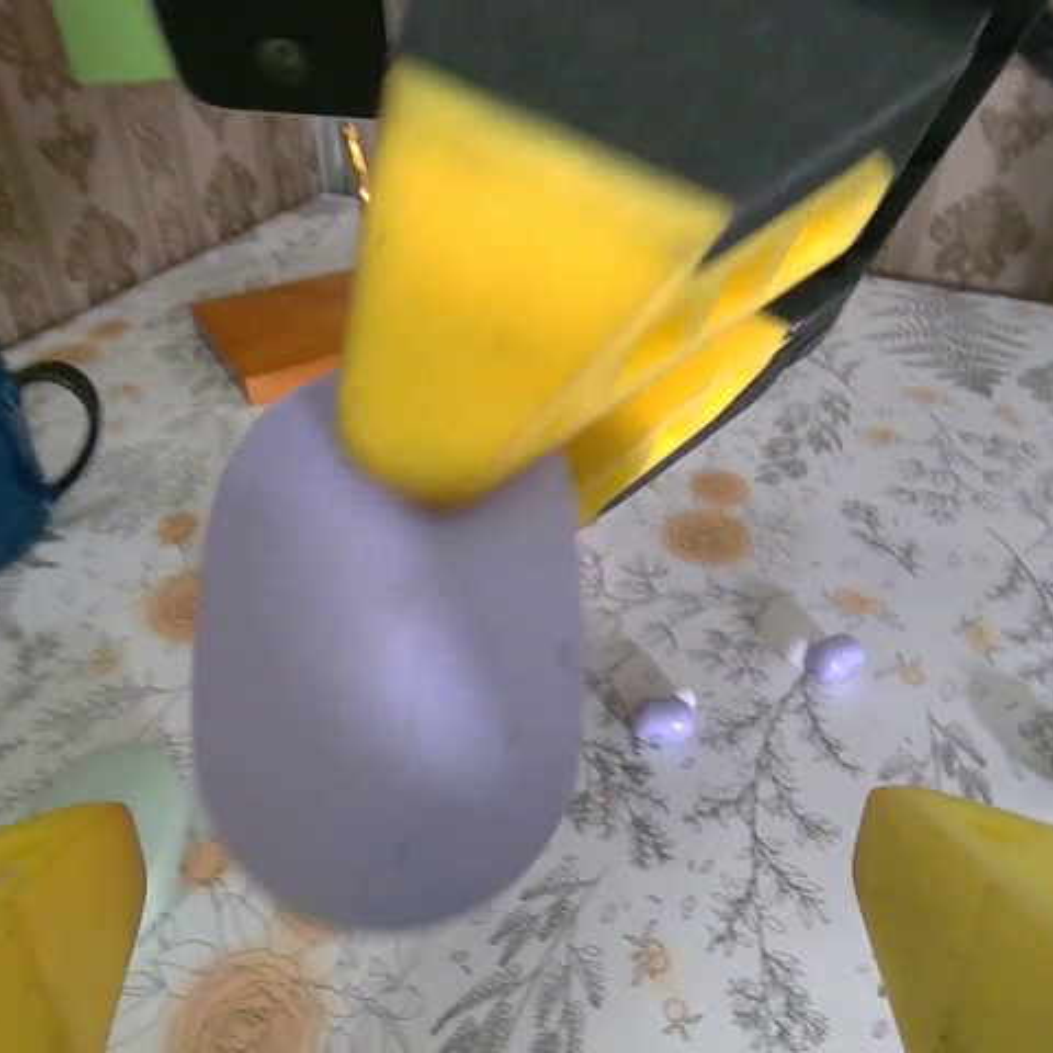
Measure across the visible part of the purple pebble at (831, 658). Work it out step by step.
Actual span: about 2.1 cm
Opposite edges: (804, 658), (865, 658)
Span in the image = 865 - 804 = 61 px
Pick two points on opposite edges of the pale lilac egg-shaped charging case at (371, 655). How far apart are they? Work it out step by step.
Actual span: about 3.8 cm
Opposite edges: (196, 645), (579, 668)
Span in the image = sqrt((579 - 196)^2 + (668 - 645)^2) = 384 px
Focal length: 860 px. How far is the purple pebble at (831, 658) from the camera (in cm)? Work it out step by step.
Depth = focal length * actual span / span in the image = 860 * 2.1 / 61 = 29.6 cm
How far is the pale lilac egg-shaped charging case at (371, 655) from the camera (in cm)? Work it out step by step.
Depth = focal length * actual span / span in the image = 860 * 3.8 / 384 = 8.5 cm
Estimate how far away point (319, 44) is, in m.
0.146
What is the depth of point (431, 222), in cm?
7.8
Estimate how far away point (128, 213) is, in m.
0.619
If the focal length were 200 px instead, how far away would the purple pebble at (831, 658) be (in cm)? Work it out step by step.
Depth = focal length * actual span / span in the image = 200 * 2.1 / 61 = 6.9 cm
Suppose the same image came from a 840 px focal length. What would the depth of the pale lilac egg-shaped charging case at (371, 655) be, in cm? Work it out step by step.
Depth = focal length * actual span / span in the image = 840 * 3.8 / 384 = 8.3 cm
